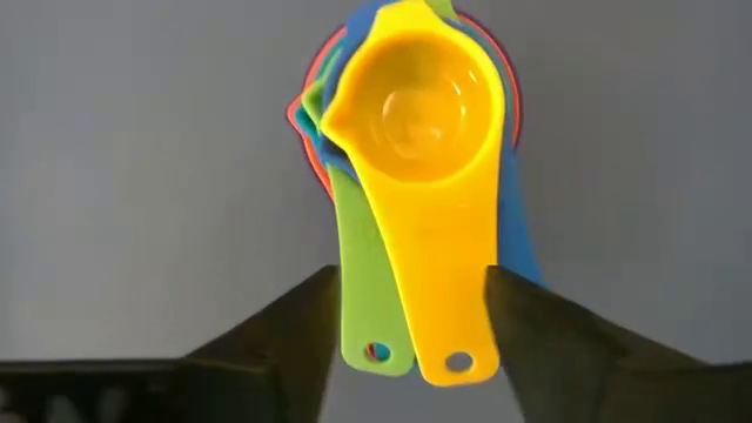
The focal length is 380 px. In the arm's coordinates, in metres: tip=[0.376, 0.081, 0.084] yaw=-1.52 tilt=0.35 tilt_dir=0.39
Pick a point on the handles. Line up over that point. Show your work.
Handles: at (414, 317)
Going straight down, the gripper lands at: (416, 274)
Error right in the picture ≈ -0.001 m
Error up in the picture ≈ -0.015 m
Picture right, in the arm's axes = (cos(yaw), sin(yaw)) = (cos(-1.52), sin(-1.52)) = (0.051, -0.999)
Picture up, in the arm's axes = (-sin(yaw), cos(yaw)) = (0.999, 0.051)
Move = error right × picture right + error up × picture up = -0.001 × (0.051, -0.999) + (-0.015) × (0.999, 0.051) = (-0.015, 0.000) m
Target = tip + move = (0.376, 0.081) + (-0.015, 0.000) = (0.361, 0.081) m
Distance to move = √((-0.015)² + 0.000²) = 0.015 m
Lined up to begin with (within 0.02 m)? 0.015 < 0.02, so yes
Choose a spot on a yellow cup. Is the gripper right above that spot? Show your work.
Yellow cup: at (414, 106)
Going straight down, the gripper lands at: (416, 274)
Error right in the picture ≈ 0.000 m
Error up in the picture ≈ 0.054 m
Picture right, in the arm's axes = (cos(yaw), sin(yaw)) = (cos(-1.52), sin(-1.52)) = (0.051, -0.999)
Picture up, in the arm's axes = (-sin(yaw), cos(yaw)) = (0.999, 0.051)
Move = error right × picture right + error up × picture up = 0.000 × (0.051, -0.999) + 0.054 × (0.999, 0.051) = (0.054, 0.003) m
Target = tip + move = (0.376, 0.081) + (0.054, 0.003) = (0.430, 0.084) m
Distance to move = √(0.054² + 0.003²) = 0.054 m
Lined up (within 0.02 m)? 0.054 ≥ 0.02, so no
